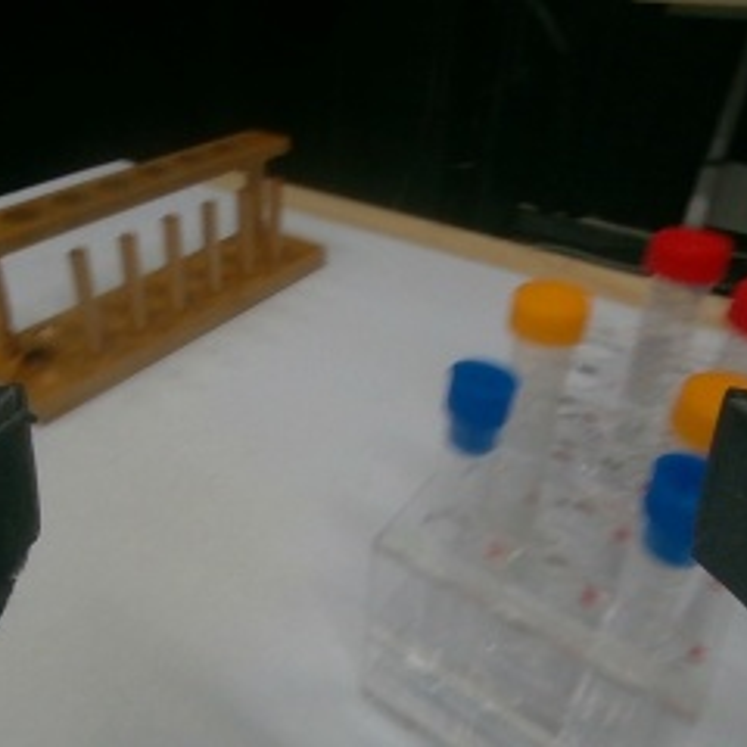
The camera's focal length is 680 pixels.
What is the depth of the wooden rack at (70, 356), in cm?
38.5
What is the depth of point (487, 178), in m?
1.715
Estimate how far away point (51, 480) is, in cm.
30.1
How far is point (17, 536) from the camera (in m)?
0.078
